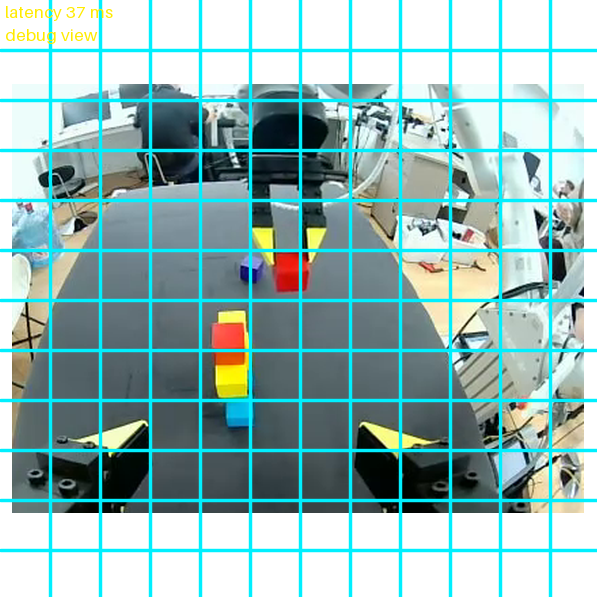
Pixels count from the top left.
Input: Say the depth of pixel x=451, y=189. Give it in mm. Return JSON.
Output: {"value_mm": 2072}
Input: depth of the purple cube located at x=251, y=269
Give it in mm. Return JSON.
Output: {"value_mm": 469}
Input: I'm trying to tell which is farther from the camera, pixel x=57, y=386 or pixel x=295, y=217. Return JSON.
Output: {"value": "pixel x=295, y=217"}
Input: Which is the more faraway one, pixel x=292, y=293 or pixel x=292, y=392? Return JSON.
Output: {"value": "pixel x=292, y=293"}
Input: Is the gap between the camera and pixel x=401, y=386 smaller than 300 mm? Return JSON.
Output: {"value": false}
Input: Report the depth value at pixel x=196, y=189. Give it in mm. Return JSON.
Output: {"value_mm": 734}
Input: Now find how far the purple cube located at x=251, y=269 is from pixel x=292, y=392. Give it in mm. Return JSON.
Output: {"value_mm": 217}
